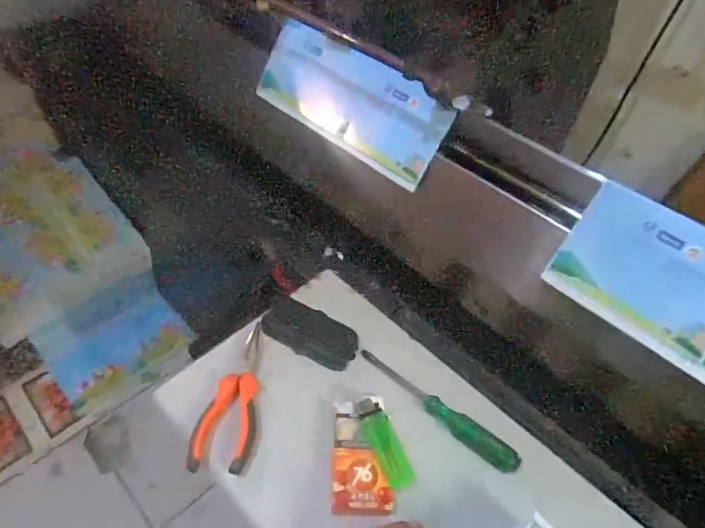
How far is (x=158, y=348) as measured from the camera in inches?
50.71

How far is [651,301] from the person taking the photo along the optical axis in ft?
1.449

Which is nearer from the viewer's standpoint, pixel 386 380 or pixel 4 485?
pixel 386 380

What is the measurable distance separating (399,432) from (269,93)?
517 millimetres

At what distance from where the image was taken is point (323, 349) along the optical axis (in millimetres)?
521

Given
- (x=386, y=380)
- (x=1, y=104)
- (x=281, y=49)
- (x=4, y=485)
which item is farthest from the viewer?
(x=1, y=104)

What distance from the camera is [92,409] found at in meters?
1.186

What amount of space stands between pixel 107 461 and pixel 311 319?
2.713 feet

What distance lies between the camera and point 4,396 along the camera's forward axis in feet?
3.793

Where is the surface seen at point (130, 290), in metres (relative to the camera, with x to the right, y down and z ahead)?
(-0.588, 0.070, 1.249)

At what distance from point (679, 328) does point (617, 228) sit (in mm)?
106

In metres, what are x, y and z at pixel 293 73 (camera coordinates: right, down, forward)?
(-0.086, -0.278, 0.677)

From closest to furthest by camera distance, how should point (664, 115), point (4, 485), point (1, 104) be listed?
point (664, 115), point (4, 485), point (1, 104)

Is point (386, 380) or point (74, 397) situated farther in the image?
point (74, 397)

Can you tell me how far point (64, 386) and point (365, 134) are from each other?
996 mm

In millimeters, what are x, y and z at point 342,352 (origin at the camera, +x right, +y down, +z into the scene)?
(-11, 97, 520)

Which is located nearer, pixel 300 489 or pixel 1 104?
pixel 300 489

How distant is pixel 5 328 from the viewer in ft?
3.774

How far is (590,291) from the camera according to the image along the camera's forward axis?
1.541 feet

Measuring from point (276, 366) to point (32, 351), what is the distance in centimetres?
99.9

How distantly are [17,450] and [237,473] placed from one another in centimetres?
96.7

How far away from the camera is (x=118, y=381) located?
1227 mm

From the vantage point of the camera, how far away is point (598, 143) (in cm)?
93.7
